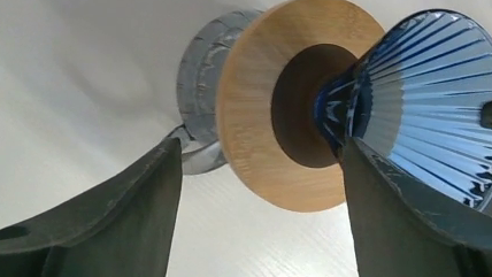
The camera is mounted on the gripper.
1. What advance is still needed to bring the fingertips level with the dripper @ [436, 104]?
5.7 cm
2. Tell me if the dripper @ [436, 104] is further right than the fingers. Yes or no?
yes
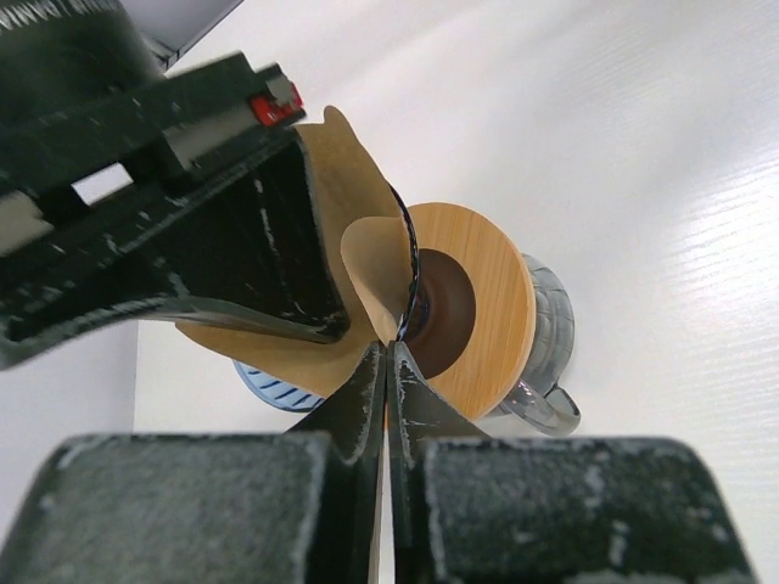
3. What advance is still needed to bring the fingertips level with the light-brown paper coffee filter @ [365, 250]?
3.8 cm
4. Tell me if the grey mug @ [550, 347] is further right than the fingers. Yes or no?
yes
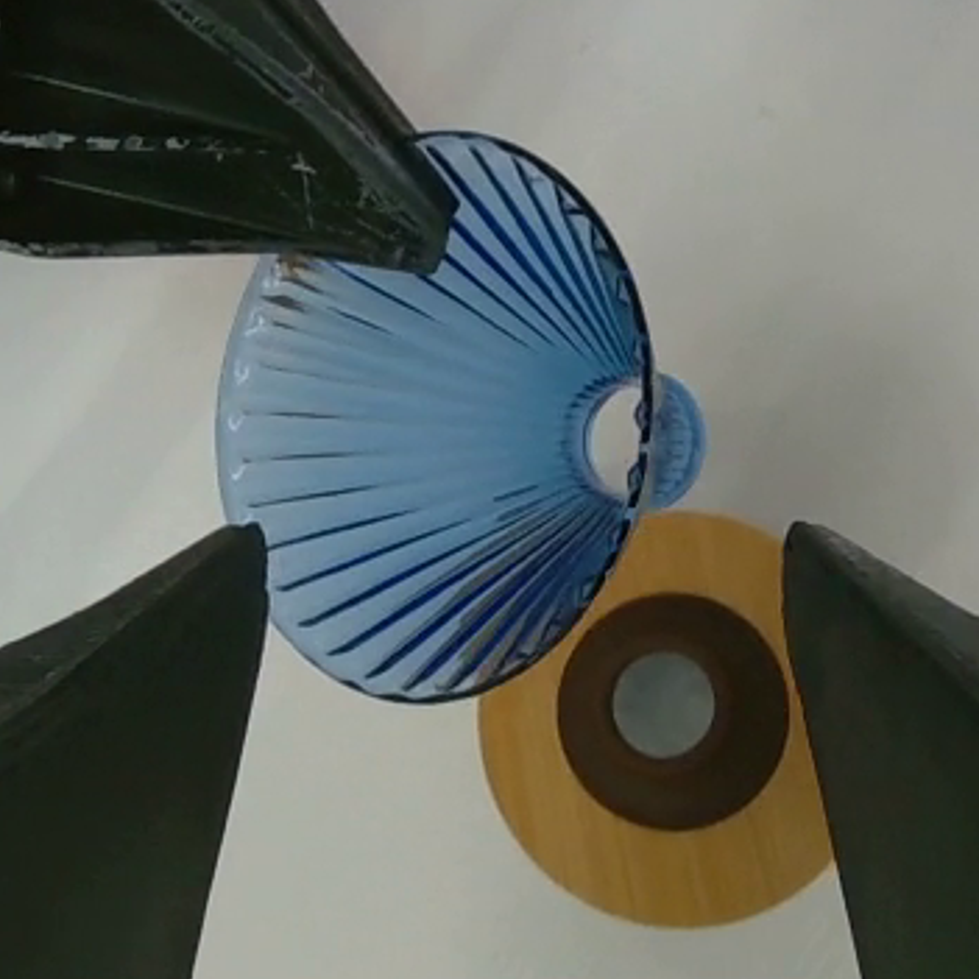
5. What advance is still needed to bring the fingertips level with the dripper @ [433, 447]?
5.2 cm
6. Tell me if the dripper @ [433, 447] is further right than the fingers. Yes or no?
no
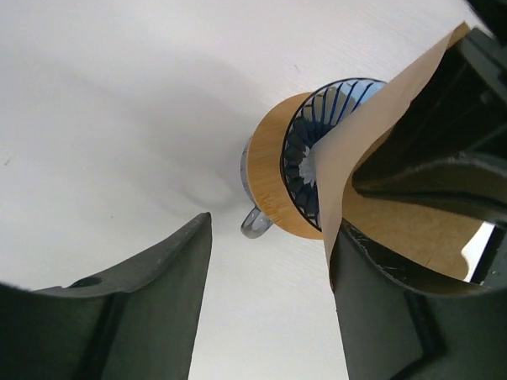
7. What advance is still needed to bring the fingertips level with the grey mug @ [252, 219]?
11.2 cm
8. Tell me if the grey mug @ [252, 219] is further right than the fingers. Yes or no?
no
